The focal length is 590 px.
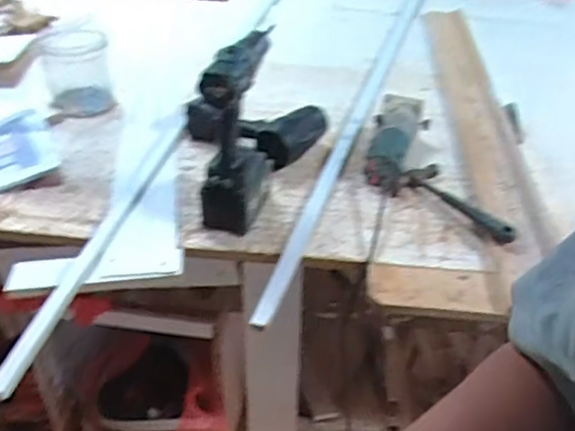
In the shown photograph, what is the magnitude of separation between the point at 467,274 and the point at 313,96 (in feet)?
2.037

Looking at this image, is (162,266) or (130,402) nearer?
(162,266)

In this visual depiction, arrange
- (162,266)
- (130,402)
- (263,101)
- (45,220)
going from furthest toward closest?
(130,402) → (263,101) → (45,220) → (162,266)

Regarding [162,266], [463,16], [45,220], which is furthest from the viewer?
[463,16]

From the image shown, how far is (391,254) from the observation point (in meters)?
0.947

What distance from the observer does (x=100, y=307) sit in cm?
122.4

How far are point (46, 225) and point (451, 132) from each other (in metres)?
0.836

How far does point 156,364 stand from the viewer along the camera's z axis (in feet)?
4.777

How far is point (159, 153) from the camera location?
1246 mm

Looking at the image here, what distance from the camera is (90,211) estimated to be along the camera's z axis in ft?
3.346

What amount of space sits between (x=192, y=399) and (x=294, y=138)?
62.0 cm

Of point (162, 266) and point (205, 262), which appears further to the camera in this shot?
point (205, 262)

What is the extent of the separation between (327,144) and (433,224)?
11.20 inches

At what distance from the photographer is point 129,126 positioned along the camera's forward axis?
1303 mm

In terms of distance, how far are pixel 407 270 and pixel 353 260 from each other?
86 mm

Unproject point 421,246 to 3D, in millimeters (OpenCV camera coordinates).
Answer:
(220, 51, 971)

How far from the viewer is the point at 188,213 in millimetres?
1018

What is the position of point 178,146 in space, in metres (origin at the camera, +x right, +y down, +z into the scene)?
(-0.226, -0.143, 1.227)

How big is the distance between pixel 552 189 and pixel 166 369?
96.8cm

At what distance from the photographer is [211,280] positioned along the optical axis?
107.9cm

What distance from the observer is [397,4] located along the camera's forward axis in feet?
6.731

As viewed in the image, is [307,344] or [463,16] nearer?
[307,344]

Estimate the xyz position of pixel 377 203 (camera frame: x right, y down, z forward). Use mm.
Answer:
(160, -21, 1054)
